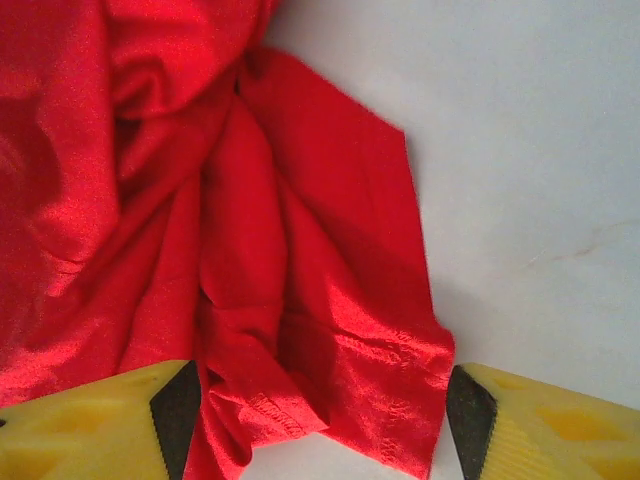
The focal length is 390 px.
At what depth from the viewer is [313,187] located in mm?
181

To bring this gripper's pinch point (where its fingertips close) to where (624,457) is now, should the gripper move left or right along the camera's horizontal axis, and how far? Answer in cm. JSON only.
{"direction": "right", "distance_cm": 4.4}

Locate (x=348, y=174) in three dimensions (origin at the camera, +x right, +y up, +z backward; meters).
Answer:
(0.014, 0.029, -0.175)

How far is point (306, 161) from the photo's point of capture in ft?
0.60

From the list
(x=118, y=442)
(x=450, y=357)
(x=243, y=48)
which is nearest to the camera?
(x=118, y=442)

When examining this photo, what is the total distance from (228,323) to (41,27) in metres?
0.14

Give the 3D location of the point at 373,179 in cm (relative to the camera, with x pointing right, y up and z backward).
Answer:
(2.4, 2.6, -17.0)

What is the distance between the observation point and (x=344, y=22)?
0.605 feet

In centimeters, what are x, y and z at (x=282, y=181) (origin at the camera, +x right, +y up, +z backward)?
(-1.7, 2.7, -18.3)

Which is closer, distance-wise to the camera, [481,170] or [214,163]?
[481,170]

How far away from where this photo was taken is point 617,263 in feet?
0.45

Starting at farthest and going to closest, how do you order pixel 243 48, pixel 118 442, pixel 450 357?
1. pixel 243 48
2. pixel 450 357
3. pixel 118 442

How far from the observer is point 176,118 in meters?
0.17

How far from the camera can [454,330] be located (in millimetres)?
160

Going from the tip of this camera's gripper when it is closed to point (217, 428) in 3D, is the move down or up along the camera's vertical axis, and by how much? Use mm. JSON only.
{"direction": "down", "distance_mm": 44}

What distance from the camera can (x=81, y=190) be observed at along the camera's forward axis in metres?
0.16

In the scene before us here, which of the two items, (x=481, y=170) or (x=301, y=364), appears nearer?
(x=481, y=170)

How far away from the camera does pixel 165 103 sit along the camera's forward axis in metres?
0.16

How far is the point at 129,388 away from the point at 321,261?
4.02 inches

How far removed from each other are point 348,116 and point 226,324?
0.11 meters

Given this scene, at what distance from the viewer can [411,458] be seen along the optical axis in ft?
0.51

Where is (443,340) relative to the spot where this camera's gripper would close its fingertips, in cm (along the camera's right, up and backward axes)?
(4.5, -0.3, -5.0)

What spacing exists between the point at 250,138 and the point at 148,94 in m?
0.05

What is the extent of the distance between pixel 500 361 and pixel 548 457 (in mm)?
106

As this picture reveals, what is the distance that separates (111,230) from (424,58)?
6.08 inches

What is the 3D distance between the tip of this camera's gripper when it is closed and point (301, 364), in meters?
0.09

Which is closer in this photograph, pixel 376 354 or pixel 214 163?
pixel 376 354
